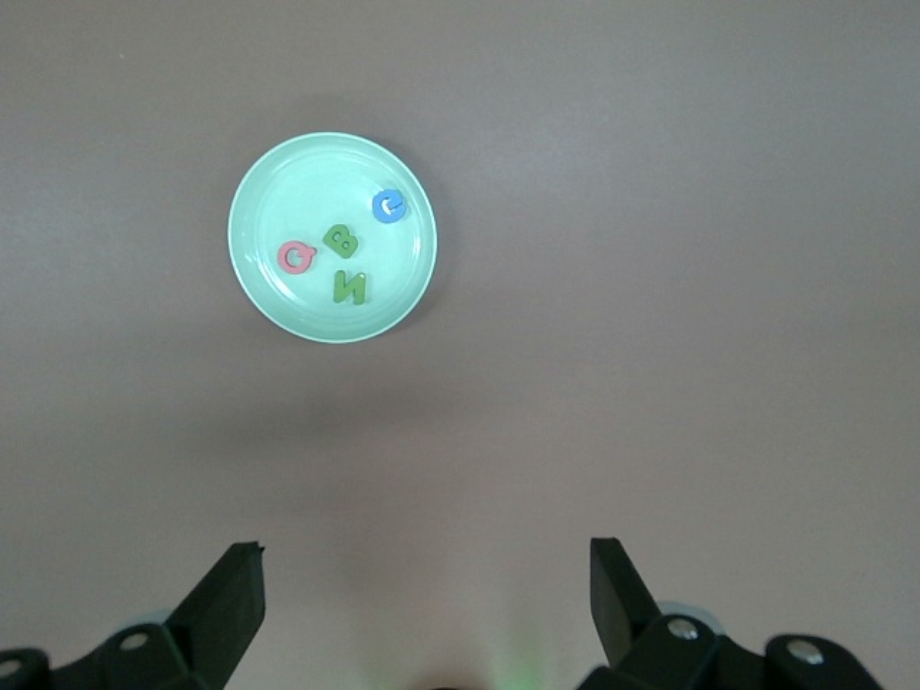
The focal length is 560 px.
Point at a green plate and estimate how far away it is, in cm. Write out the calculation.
Pixel: (334, 233)
Endpoints: (257, 162), (407, 312)
Span in the image = √((407 − 257)² + (312 − 162)²) = 212 px
True span ≈ 19.8 cm
Depth = focal length × true span / span in the image = 560 × 19.8 / 212 = 52.3 cm
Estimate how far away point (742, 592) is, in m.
0.654
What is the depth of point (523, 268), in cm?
56.4
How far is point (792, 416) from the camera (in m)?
0.605
